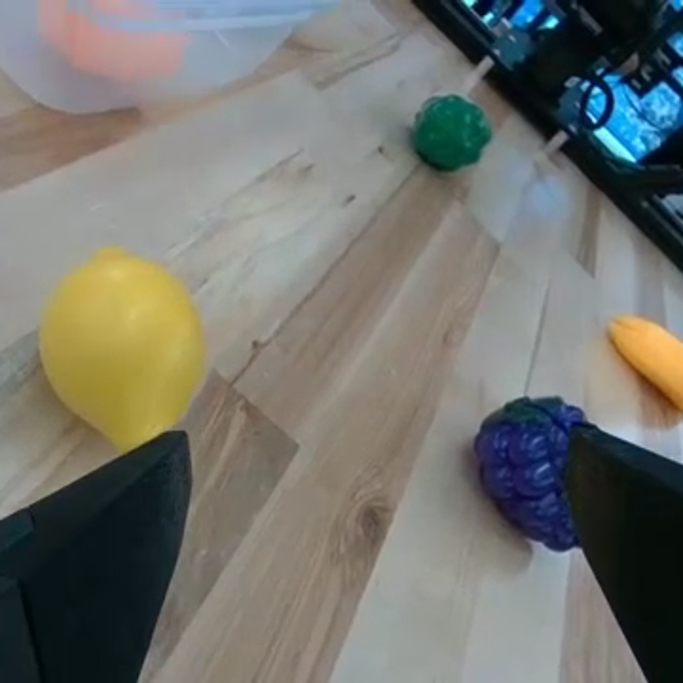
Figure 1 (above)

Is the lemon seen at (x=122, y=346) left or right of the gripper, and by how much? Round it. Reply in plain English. Roughly 6 cm to the left for the lemon seen at (x=122, y=346).
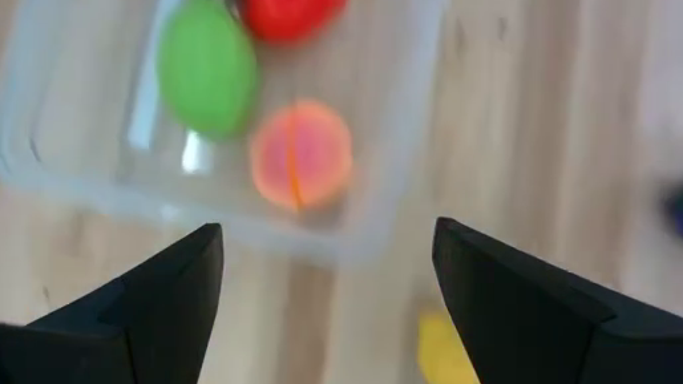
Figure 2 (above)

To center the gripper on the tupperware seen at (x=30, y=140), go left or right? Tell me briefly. Should be left.
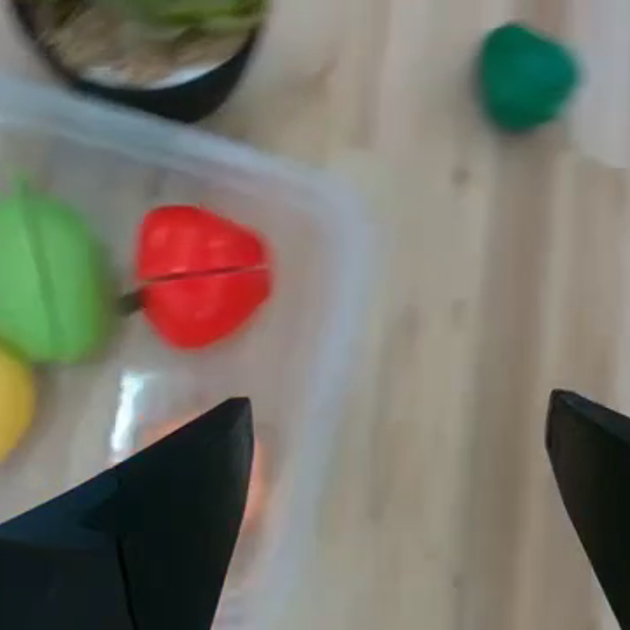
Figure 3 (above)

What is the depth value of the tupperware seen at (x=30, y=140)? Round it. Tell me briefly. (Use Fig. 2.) Roughly 24 cm.
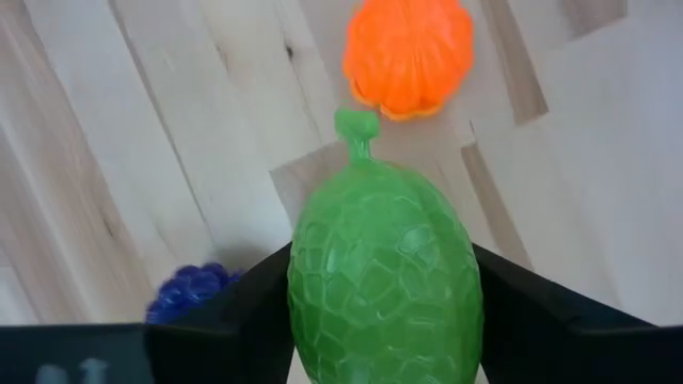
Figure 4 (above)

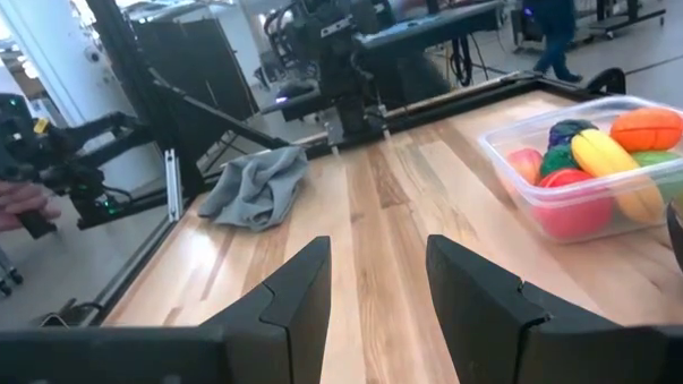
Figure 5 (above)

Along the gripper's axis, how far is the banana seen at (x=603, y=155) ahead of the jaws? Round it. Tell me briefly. About 20 cm along the axis.
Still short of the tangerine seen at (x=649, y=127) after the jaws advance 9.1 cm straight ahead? yes
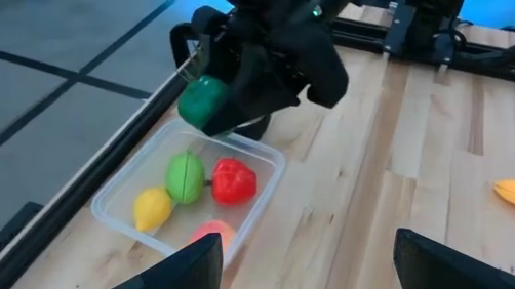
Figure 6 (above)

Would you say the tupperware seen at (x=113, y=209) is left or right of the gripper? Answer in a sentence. Pretty sure it's left.
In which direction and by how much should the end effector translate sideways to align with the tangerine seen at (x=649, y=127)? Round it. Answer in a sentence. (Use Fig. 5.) My estimate is 26 cm to the right.
